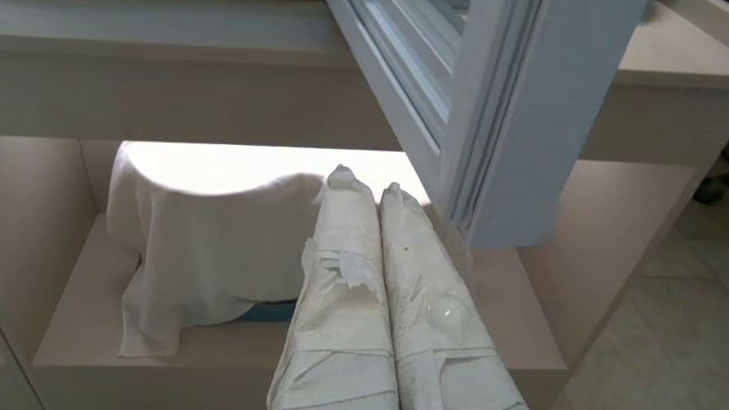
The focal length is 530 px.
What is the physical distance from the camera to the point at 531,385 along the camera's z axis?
86.2 cm

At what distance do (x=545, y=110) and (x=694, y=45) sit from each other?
18.28 inches

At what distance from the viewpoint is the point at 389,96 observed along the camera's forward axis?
1.076 feet

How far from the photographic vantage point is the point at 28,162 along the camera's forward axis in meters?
0.725

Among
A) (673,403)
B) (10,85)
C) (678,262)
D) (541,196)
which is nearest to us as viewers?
(541,196)

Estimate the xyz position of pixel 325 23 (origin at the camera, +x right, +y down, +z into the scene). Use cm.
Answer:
(-3.8, -17.3, 51.5)

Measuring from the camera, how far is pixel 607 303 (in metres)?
0.749

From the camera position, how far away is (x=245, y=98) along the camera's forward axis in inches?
19.35

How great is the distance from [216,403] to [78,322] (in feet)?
0.824

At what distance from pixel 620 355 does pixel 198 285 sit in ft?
3.715

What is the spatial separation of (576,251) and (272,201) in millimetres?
470

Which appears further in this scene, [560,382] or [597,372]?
[597,372]

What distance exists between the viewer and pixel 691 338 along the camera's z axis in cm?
145.3

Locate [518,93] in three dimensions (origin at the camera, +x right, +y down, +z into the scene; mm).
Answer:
(60, -43, 214)

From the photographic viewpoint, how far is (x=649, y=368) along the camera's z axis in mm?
1367

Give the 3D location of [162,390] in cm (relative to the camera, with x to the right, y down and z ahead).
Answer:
(-31.4, 28.9, 78.9)

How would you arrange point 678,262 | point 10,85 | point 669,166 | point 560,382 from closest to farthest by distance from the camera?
point 10,85 → point 669,166 → point 560,382 → point 678,262

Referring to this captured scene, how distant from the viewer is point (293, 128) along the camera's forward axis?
51.9 cm

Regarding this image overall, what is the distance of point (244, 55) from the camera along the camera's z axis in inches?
18.18

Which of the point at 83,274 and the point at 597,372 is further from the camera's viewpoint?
the point at 597,372

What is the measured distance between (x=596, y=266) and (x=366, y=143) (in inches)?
17.25

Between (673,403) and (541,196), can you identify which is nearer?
(541,196)

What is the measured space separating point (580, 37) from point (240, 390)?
0.746 meters
